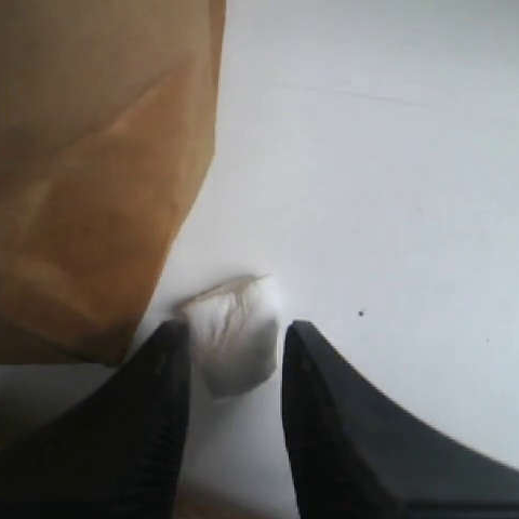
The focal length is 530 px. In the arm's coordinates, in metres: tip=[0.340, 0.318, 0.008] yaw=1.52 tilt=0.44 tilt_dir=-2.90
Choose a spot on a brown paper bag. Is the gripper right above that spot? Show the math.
Brown paper bag: at (36, 163)
Going straight down, the gripper lands at: (243, 372)
Error right in the image ≈ -0.022 m
Error up in the image ≈ 0.041 m
Image right, in the arm's axes = (cos(yaw), sin(yaw)) = (cos(1.52), sin(1.52)) = (0.051, 0.999)
Image up, in the arm's axes = (-sin(yaw), cos(yaw)) = (-0.999, 0.051)
Move = error right · image right + error up · image up = -0.022 · (0.051, 0.999) + 0.041 · (-0.999, 0.051) = (-0.042, -0.020) m
Target = tip + move = (0.340, 0.318) + (-0.042, -0.020) = (0.298, 0.298) m
Distance to move = √((-0.042)² + (-0.020)²) = 0.047 m
Lined up (within 0.02 m)? 0.047 ≥ 0.02, so no
